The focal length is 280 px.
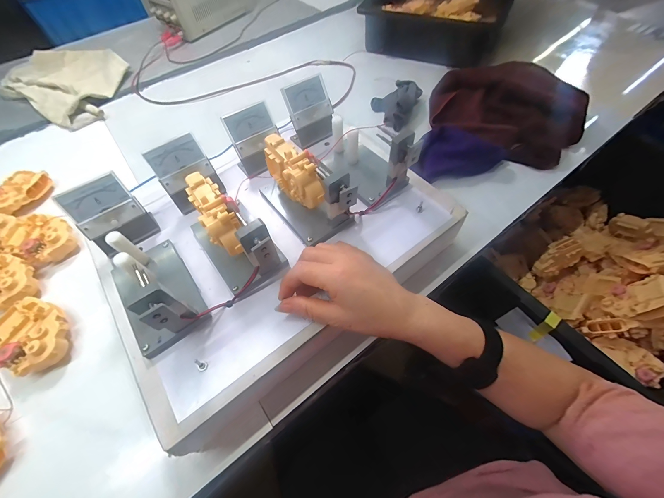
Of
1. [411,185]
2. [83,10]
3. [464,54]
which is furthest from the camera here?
[83,10]

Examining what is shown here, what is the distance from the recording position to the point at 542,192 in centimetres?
46.0

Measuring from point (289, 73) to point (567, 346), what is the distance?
0.765 metres

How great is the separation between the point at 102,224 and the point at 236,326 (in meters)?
0.195

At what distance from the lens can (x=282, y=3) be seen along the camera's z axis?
0.910 m

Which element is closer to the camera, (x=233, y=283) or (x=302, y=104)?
(x=233, y=283)

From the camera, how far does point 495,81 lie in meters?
0.532

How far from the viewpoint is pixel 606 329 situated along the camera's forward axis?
1.691 ft

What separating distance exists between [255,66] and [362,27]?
0.283 m

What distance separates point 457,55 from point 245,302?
728 mm

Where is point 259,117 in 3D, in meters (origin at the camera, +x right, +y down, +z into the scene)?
(-0.099, -0.177, 0.379)

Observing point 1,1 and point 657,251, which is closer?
point 657,251

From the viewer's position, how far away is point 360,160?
399 mm

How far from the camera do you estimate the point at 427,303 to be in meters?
0.277

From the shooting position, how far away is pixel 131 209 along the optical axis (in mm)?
327

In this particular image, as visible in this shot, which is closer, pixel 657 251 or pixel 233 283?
pixel 233 283

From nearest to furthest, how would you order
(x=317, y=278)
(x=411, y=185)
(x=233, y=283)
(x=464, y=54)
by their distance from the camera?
(x=317, y=278), (x=233, y=283), (x=411, y=185), (x=464, y=54)

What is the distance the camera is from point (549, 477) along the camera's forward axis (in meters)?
0.354

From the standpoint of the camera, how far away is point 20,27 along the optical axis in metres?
1.309

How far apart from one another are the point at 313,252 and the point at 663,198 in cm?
106.4

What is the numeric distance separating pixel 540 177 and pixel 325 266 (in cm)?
43.5

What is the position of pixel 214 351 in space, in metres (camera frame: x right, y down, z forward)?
(-0.116, 0.101, 0.276)

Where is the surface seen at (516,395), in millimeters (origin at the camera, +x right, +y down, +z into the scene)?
(181, 145, 277)
